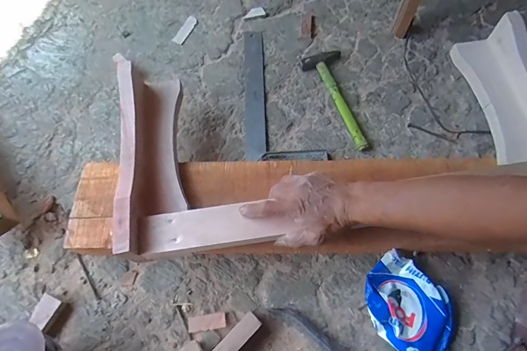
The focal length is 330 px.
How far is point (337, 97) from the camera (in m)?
0.68
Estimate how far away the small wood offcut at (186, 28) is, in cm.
76.2
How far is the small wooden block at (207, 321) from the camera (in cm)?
55.3
